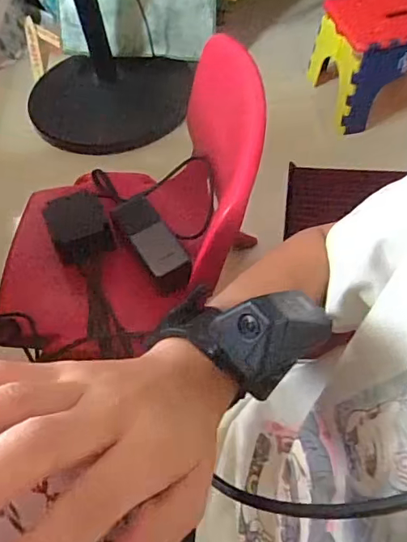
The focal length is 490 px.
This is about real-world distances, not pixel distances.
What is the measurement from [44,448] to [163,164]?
1054mm

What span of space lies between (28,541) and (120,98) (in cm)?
121.6

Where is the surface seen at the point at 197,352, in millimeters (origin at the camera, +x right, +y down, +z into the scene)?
(-3, 40, 244)

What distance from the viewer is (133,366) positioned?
0.222 metres

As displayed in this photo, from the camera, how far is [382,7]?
1.033 metres

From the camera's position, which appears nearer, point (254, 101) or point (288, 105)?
point (254, 101)

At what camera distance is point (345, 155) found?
1133 millimetres

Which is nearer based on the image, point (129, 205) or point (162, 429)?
point (162, 429)

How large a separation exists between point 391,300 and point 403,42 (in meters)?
0.925

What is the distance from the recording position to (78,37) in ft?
4.106

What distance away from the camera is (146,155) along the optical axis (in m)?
1.154

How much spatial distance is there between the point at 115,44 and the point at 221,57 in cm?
76.3

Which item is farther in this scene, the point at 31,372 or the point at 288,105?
the point at 288,105

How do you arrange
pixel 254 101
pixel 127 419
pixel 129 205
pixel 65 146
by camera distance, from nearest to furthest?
pixel 127 419 → pixel 254 101 → pixel 129 205 → pixel 65 146

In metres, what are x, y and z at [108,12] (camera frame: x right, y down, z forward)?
(-0.230, -0.629, 1.181)

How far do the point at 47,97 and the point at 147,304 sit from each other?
0.764 meters

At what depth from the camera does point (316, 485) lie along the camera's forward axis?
0.301m

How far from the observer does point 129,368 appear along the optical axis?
0.711 ft

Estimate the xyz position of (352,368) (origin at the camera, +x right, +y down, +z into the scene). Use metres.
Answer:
(0.085, 0.056, 0.280)

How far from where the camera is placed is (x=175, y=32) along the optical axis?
1.210 metres

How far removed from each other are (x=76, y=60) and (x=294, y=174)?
746 mm

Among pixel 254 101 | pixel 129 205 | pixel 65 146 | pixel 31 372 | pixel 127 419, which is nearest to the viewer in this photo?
pixel 127 419

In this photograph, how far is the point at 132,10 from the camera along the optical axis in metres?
1.181
